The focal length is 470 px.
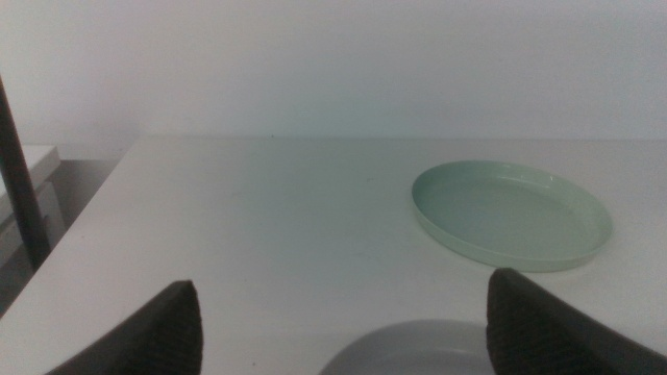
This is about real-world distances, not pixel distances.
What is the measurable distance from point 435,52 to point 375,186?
203 mm

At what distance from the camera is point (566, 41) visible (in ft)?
1.96

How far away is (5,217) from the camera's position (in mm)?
455

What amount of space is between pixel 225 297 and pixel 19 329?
14.0 cm

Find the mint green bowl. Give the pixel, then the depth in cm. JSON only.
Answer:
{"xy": [510, 213], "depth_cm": 47.9}

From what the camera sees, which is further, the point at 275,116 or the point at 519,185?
the point at 275,116

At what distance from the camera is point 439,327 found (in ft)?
1.05

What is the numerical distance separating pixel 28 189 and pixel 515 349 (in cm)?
37.6

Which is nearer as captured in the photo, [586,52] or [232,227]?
[232,227]

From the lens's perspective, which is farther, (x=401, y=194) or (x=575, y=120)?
(x=575, y=120)

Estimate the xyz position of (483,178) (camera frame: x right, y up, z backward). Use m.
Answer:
(0.168, 0.013, -0.548)

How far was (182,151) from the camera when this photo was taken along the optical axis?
1.979ft

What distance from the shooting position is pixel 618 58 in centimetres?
60.8

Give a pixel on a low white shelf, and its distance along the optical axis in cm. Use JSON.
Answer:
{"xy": [42, 156], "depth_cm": 57.2}

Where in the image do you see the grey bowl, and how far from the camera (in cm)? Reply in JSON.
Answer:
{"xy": [417, 349], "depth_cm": 30.9}

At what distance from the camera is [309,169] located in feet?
1.85

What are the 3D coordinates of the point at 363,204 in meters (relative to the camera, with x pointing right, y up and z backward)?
(0.025, -0.015, -0.489)

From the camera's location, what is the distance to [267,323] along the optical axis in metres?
0.34

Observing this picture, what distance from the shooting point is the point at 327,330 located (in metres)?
0.33

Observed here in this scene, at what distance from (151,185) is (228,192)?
0.09 m
